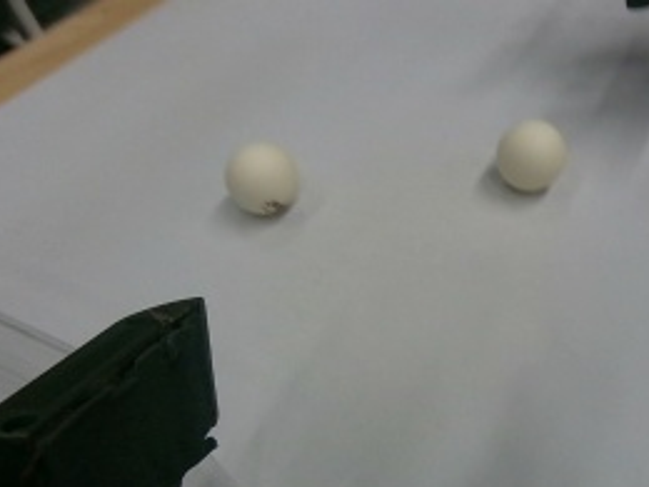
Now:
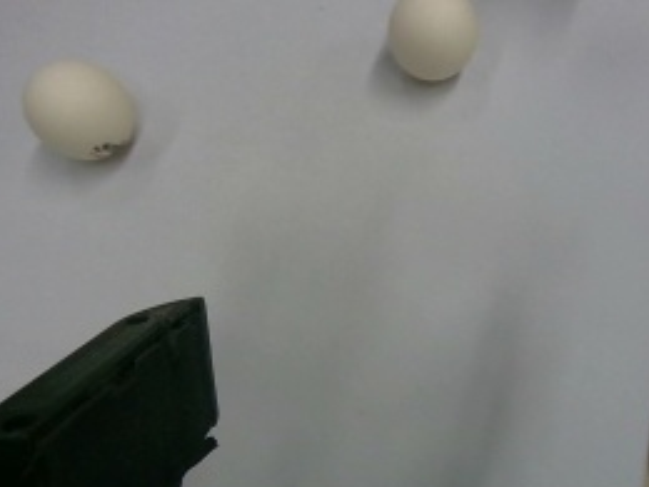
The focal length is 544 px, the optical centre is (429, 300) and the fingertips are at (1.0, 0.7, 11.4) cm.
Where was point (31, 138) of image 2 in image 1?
[223, 191]
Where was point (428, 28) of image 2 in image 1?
[527, 147]
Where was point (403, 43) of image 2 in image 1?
[506, 159]
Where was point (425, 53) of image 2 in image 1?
[522, 166]
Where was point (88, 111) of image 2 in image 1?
[267, 178]
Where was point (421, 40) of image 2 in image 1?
[521, 156]
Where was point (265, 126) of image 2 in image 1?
[391, 208]
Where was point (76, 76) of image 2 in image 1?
[267, 154]
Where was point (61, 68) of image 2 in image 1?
[260, 147]
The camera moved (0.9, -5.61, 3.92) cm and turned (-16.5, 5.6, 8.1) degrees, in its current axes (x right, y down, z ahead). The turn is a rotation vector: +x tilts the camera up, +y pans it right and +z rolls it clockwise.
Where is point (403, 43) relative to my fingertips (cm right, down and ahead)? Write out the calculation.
Match in image 1: (506, 159)
Lens distortion: small
Corrected for the turn = (506, 159) rotated by (16.5, -5.6, -8.1) degrees = (424, -32)
Shift in y = -32 - 43 = -75 px
Pixels from centre = -32 - 300 = -332 px
Depth = (focal length · move down - pixels from centre · move ahead) / shift = (544 · (-5.61) - (-332) · 3.92) / (-75) = (-3051.84 - (-1301.44)) / (-75) = -1750.4 / (-75) = 23.3 cm
Right of the camera = (x - centre x) · depth / focal length = (403 - 429) · 23.3 / 544 = -1.1 cm
Down from the camera = (y - centre y) · depth / focal length = (43 - 300) · 23.3 / 544 = -11.0 cm
Offset = (right, down, depth) - fingertips = (-1.1, -11.0, 23.3) - (1.0, 0.7, 11.4) = (-2.1, -11.7, 11.9) cm
Between the fingers? no
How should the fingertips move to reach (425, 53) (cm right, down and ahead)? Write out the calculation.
Match in image 1: (522, 166)
Lens distortion: small
Corrected for the turn = (522, 166) rotated by (16.5, -5.6, -8.1) degrees = (442, -25)
Shift in y = -25 - 53 = -78 px
Pixels from centre = -25 - 300 = -325 px
Depth = (focal length · move down - pixels from centre · move ahead) / shift = (544 · (-5.61) - (-325) · 3.92) / (-78) = (-3051.84 - (-1274)) / (-78) = -1777.84 / (-78) = 22.8 cm
Right of the camera = (x - centre x) · depth / focal length = (425 - 429) · 22.8 / 544 = -0.2 cm
Down from the camera = (y - centre y) · depth / focal length = (53 - 300) · 22.8 / 544 = -10.4 cm
Offset = (right, down, depth) - fingertips = (-0.2, -10.4, 22.8) - (1.0, 0.7, 11.4) = (-1.2, -11.1, 11.4) cm
Between the fingers? no
